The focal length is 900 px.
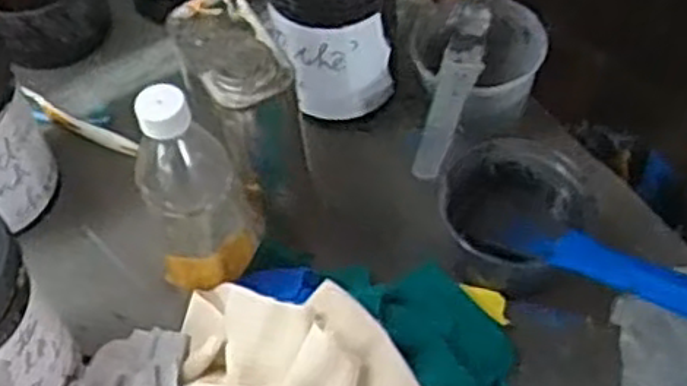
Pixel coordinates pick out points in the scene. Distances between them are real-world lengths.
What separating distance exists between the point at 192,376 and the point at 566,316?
10.91 inches

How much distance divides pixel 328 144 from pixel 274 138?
0.137 m

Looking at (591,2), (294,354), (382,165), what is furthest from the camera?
(591,2)

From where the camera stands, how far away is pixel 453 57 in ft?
2.414

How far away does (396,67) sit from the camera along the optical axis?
781 mm

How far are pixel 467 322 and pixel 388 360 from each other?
0.078m

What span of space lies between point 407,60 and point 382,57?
53 mm

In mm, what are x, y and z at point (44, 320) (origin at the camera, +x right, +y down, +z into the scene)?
(-193, 83, 592)

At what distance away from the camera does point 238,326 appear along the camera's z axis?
2.044ft

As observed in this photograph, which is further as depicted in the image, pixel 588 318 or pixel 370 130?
pixel 370 130

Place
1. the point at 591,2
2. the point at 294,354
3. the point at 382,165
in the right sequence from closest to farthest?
the point at 294,354 → the point at 382,165 → the point at 591,2

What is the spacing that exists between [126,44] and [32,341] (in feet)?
1.173

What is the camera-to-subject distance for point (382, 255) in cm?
73.5

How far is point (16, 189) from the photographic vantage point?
70.9 centimetres

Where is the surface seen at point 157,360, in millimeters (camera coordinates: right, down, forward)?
(-131, 118, 639)

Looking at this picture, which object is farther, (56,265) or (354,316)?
(56,265)

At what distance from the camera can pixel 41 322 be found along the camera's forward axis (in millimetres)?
588

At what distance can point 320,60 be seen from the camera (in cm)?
71.9

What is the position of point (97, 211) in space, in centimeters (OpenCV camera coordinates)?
(-20.4, 1.5, 76.1)

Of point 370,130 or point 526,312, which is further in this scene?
point 370,130

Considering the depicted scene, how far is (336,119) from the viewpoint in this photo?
772 millimetres

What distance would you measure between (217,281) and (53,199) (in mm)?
192

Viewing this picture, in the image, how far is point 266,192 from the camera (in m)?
0.678
